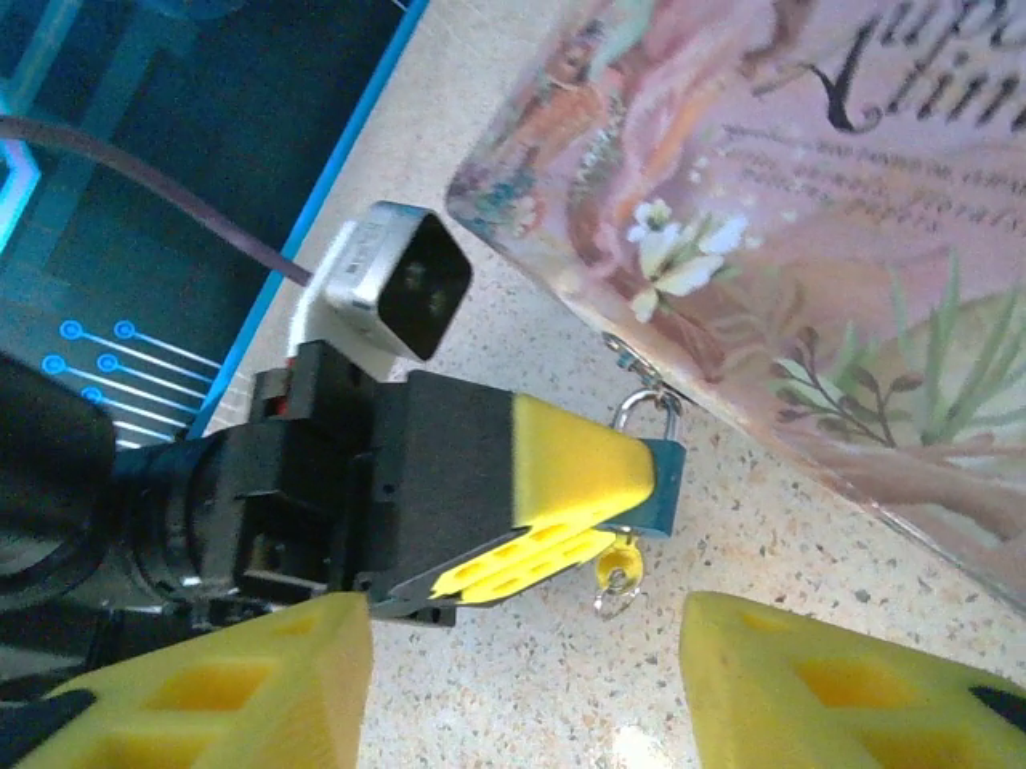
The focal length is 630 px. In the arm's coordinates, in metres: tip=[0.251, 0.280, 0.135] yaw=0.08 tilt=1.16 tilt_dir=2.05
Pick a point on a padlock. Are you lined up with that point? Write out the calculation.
Padlock: pixel (661, 483)
Spot straight below the gripper: (667, 656)
Error right in the picture ~ -0.010 m
Error up in the picture ~ 0.046 m
Picture right, in the arm's axes = (cos(yaw), sin(yaw)) = (cos(0.08), sin(0.08)) = (0.997, 0.080)
Picture up, in the arm's axes = (-sin(yaw), cos(yaw)) = (-0.080, 0.997)
Move = error right * picture right + error up * picture up = -0.010 * (0.997, 0.080) + 0.046 * (-0.080, 0.997) = (-0.014, 0.045) m
Goal = tip + move = (0.251, 0.280) + (-0.014, 0.045) = (0.237, 0.325) m
Distance to move = sqrt((-0.014)**2 + 0.045**2) = 0.047 m
Lined up (within 0.02 m)? 0.047 >= 0.02, so no
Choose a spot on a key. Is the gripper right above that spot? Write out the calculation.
Key: pixel (618, 564)
Spot straight below the gripper: (667, 656)
Error right in the picture ~ -0.051 m
Error up in the picture ~ 0.041 m
Picture right, in the arm's axes = (cos(yaw), sin(yaw)) = (cos(0.08), sin(0.08)) = (0.997, 0.080)
Picture up, in the arm's axes = (-sin(yaw), cos(yaw)) = (-0.080, 0.997)
Move = error right * picture right + error up * picture up = -0.051 * (0.997, 0.080) + 0.041 * (-0.080, 0.997) = (-0.054, 0.037) m
Goal = tip + move = (0.251, 0.280) + (-0.054, 0.037) = (0.197, 0.317) m
Distance to move = sqrt((-0.054)**2 + 0.037**2) = 0.065 m
Lined up (within 0.02 m)? 0.065 >= 0.02, so no
